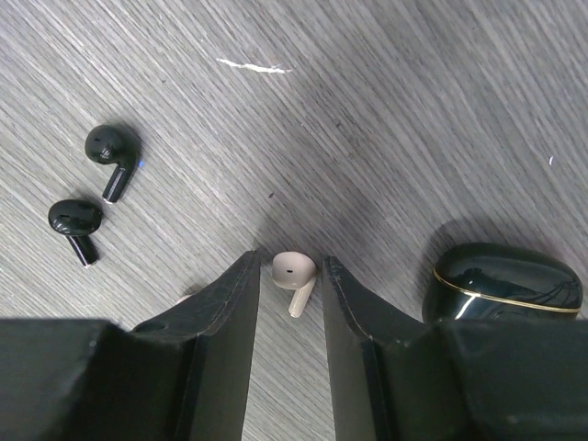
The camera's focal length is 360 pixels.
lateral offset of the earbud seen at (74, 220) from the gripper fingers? 84 mm left.
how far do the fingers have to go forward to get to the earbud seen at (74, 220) ~8 mm.
